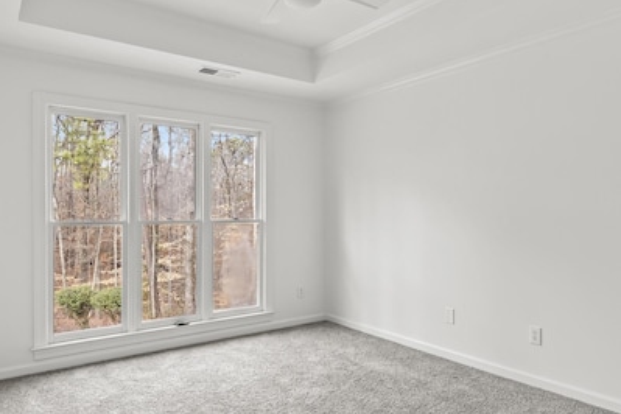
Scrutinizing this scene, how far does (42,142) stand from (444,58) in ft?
10.3

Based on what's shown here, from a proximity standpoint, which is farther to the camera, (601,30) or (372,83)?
(372,83)

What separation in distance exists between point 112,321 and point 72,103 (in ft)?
5.93

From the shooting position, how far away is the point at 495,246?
12.0ft

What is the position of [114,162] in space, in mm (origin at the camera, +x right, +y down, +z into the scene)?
(-1653, -370, 4175)

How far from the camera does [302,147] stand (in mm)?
5232

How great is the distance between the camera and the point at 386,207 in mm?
4610

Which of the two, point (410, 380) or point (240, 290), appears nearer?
point (410, 380)

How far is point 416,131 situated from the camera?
14.1ft

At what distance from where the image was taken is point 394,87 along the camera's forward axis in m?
4.51

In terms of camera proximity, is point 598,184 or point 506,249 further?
point 506,249

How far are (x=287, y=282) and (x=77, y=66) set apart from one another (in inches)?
108

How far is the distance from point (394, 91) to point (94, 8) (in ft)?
8.28

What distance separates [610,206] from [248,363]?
2.82 m

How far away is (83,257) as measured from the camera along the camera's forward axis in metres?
4.02

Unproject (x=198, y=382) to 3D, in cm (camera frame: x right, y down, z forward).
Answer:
(-80, 126, 349)

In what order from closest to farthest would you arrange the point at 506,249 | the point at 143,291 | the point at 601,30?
the point at 601,30 → the point at 506,249 → the point at 143,291

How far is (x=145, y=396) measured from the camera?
127 inches

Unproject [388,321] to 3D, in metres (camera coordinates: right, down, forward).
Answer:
(0.74, 1.09, 4.60)

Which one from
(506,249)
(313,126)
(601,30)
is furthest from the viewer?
(313,126)

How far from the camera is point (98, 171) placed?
4110 millimetres

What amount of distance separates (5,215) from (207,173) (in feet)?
5.48

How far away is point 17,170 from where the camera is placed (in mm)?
3676
